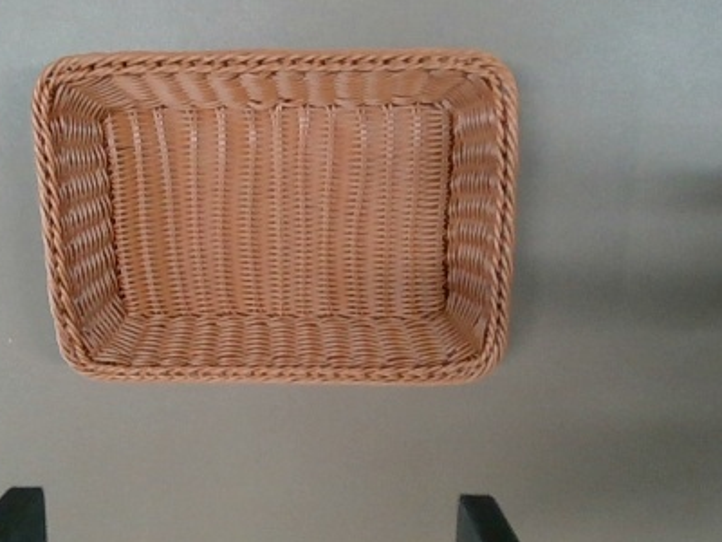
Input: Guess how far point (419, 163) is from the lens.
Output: 0.564 m.
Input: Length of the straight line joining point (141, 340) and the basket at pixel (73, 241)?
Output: 0.099 m.
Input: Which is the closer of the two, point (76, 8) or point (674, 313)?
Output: Point (76, 8).
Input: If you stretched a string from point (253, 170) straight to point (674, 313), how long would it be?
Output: 0.370 m.
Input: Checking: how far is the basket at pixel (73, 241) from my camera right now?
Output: 0.519 m.
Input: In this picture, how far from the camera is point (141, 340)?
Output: 0.561 m.
